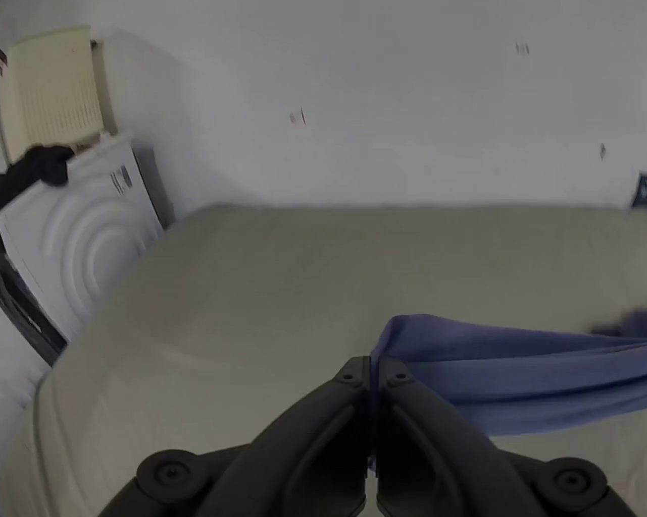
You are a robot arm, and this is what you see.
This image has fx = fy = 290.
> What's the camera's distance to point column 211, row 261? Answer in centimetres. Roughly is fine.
67 cm from the camera.
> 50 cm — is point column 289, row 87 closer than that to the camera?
no
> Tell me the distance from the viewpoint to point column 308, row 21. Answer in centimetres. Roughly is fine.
Approximately 59 cm.
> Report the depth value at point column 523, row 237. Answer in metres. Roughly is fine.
It's roughly 0.56 m from the lens.
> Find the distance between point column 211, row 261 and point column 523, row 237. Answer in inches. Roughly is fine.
29 in
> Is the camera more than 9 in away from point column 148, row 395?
yes
